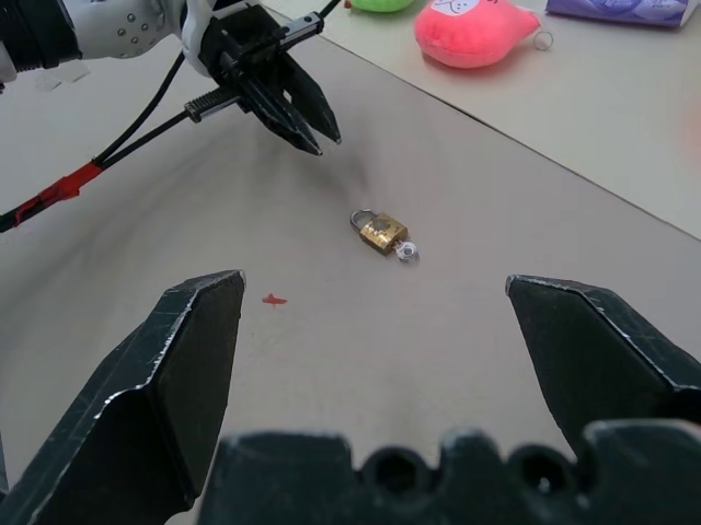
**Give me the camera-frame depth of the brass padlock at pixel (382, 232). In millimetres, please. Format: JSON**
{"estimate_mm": 281}

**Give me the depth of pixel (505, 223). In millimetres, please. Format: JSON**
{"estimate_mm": 280}

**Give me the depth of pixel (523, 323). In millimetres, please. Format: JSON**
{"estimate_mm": 96}

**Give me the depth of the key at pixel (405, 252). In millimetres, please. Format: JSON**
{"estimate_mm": 277}

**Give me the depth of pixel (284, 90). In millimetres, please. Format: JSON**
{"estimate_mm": 324}

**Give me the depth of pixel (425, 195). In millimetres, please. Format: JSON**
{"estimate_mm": 305}

